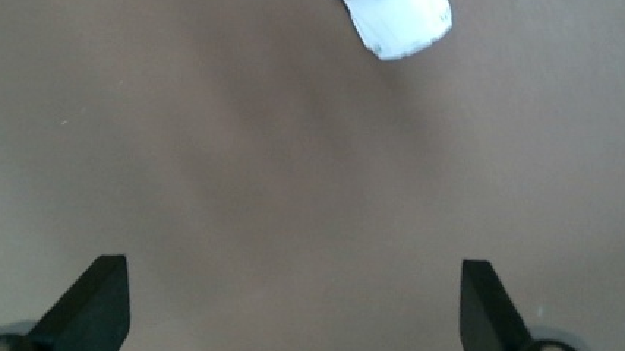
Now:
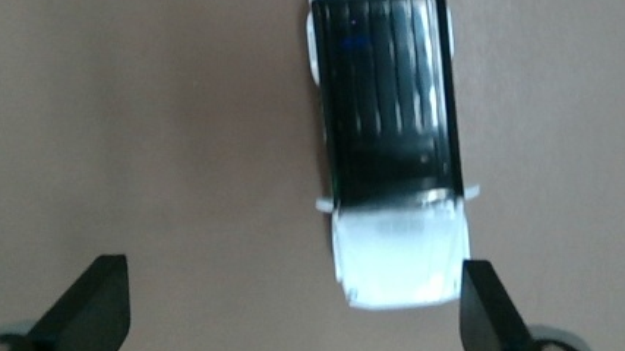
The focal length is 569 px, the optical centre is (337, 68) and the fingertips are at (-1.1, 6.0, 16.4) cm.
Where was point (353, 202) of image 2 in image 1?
out of view
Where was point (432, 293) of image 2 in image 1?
[431, 30]
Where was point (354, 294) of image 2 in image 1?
[380, 51]
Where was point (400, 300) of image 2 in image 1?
[412, 44]
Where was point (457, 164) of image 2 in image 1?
out of view
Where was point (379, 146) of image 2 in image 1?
out of view
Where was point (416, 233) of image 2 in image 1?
out of view
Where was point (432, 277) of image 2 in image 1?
[425, 17]
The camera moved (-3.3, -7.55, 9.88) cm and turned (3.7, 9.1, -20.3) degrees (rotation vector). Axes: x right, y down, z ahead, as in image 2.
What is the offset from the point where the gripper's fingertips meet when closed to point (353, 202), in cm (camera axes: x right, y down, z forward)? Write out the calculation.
In image 1: out of view, so can't triangulate
Depth by eye ≈ 19.7 cm
Right of the camera = (x − centre x) × depth / focal length = (353 − 337) × 19.7 / 569 = 0.6 cm
Down from the camera = (y − centre y) × depth / focal length = (202 − 68) × 19.7 / 569 = 4.6 cm
From the fingertips = (right, down, depth) − fingertips = (0.6, 4.6, 19.7) − (-1.1, 6.0, 16.4) = (1.7, -1.4, 3.3) cm
Between the fingers? no
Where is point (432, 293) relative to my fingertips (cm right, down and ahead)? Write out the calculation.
In image 1: (431, 30)
Lens distortion: small
Corrected for the turn = (431, 30) rotated by (-3.7, -9.1, 20.3) degrees = (342, 85)
Shift in y = 85 − 293 = -208 px
Pixels from centre = 85 − 68 = 17 px
Depth = (focal length × move down − pixels from centre × move ahead) / shift = (569 × (-7.55) − 17 × 9.88) / (-208) = (-4295.95 − 167.96) / (-208) = -4463.91 / (-208) = 21.5 cm
Right of the camera = (x − centre x) × depth / focal length = (432 − 337) × 21.5 / 569 = 3.6 cm
Down from the camera = (y − centre y) × depth / focal length = (293 − 68) × 21.5 / 569 = 8.5 cm
From the fingertips = (right, down, depth) − fingertips = (3.6, 8.5, 21.5) − (-1.1, 6.0, 16.4) = (4.7, 2.5, 5.1) cm
Between the fingers? no
